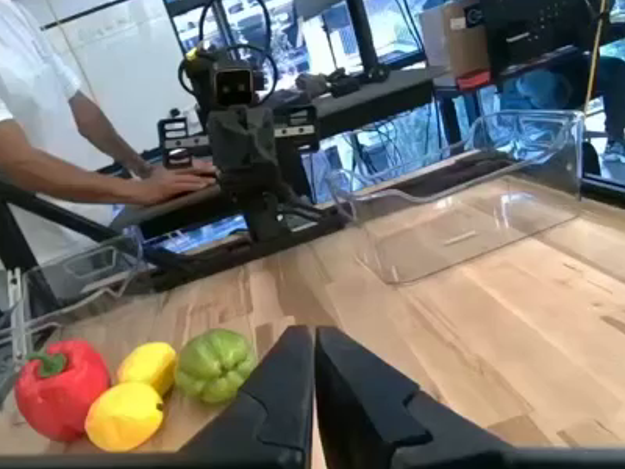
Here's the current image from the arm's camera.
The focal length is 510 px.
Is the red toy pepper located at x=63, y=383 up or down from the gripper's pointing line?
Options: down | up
down
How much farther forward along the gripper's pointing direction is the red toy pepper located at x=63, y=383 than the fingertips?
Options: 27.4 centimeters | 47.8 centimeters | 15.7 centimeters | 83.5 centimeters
27.4 centimeters
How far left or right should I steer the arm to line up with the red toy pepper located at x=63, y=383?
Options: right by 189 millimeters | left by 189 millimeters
left by 189 millimeters
